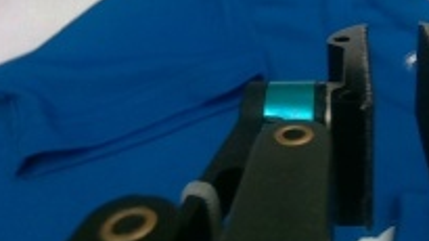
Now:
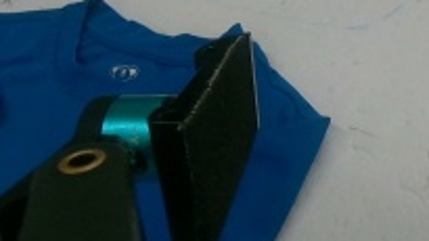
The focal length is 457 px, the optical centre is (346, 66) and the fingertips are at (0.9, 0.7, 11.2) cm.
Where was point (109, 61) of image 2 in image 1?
[394, 39]
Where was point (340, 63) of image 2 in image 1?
out of view
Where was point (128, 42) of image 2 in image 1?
[414, 17]
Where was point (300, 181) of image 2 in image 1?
out of view
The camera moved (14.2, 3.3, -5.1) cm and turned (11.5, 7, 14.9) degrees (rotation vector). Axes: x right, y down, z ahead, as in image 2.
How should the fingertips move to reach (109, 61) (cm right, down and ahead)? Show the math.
In image 1: (394, 39)
Lens distortion: small
Without the rotation = (394, 39) rotated by (-11.5, -7, -14.9) degrees = (342, 126)
Parallax in x = 342 - 109 = 233 px
Pixels from centre = 342 - 346 = -4 px
Depth = (focal length · move right - pixels from centre · move ahead) / parallax = (457 · 14.2 - (-4) · (-5.1)) / 233 = (6489.4 - 20.4) / 233 = 6469 / 233 = 27.8 cm
Right of the camera = (x - centre x) · depth / focal length = (109 - 346) · 27.8 / 457 = -14.4 cm
Down from the camera = (y - centre y) · depth / focal length = (61 - 66) · 27.8 / 457 = -0.3 cm
From the fingertips = (right, down, depth) - fingertips = (-14.4, -0.3, 27.8) - (0.9, 0.7, 11.2) = (-15.3, -1.0, 16.6) cm
Between the fingers? no
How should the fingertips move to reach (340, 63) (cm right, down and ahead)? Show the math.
In image 1: out of view, so can't triangulate
Depth by eye ≈ 25.0 cm
Right of the camera = (x - centre x) · depth / focal length = (340 - 346) · 25.0 / 457 = -0.3 cm
Down from the camera = (y - centre y) · depth / focal length = (63 - 66) · 25.0 / 457 = -0.2 cm
From the fingertips = (right, down, depth) - fingertips = (-0.3, -0.2, 25.0) - (0.9, 0.7, 11.2) = (-1.2, -0.9, 13.8) cm
Between the fingers? no
